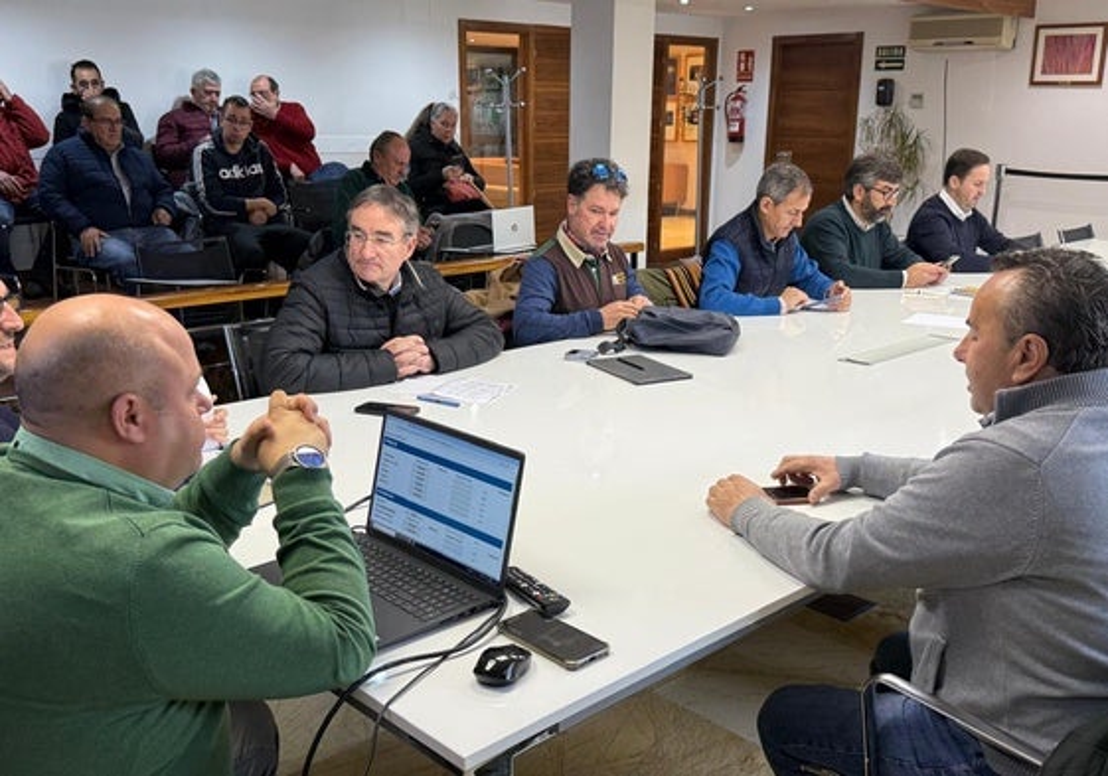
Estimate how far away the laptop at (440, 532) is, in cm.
157.6
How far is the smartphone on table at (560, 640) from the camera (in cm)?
144.6
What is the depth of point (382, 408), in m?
2.484
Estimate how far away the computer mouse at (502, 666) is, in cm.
134.9
